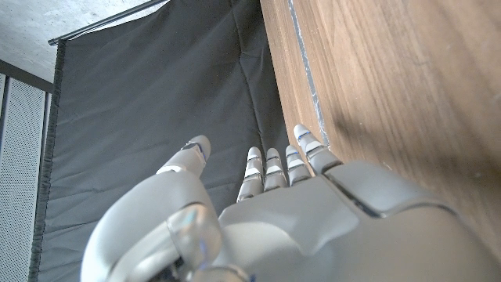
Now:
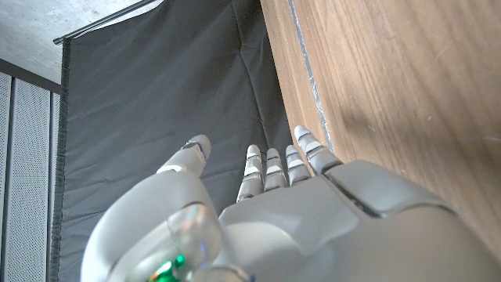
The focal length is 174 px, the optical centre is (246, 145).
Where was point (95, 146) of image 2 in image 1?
[84, 152]
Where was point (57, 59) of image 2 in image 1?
[53, 59]
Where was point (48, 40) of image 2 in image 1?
[45, 40]
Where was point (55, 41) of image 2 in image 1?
[50, 42]
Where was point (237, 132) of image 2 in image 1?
[234, 144]
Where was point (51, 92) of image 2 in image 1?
[46, 92]
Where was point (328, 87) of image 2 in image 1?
[333, 107]
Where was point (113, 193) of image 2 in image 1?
[100, 204]
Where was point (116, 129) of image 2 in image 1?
[107, 135]
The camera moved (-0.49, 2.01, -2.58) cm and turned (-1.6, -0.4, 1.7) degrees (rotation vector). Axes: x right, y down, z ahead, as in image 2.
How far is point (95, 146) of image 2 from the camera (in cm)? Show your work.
Match in image 1: (84, 152)
Lens distortion: small
Without the rotation = (84, 152) rotated by (1.6, 0.4, -1.7) degrees = (87, 152)
Disparity in x = 87 - 95 = -8 px, too small to triangulate
Depth by eye ~ 64.3 cm
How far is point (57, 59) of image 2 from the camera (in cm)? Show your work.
Match in image 1: (53, 59)
Lens distortion: small, but non-square pixels can throw off triangulation
Depth by eye ~ 111.4 cm
